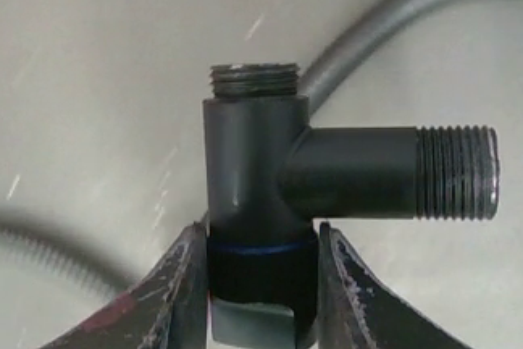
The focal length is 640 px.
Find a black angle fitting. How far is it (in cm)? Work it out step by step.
Position in the image: (278, 173)
Endpoints: (209, 209), (496, 209)
Apparent size = 496 - 209 = 287 px
True size ≈ 6.0 cm
Distance from the camera = focal length * true size / apparent size = 640 * 6.0 / 287 = 13.4 cm
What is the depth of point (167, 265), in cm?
11.6
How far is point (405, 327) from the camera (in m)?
0.09
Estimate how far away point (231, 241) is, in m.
0.14
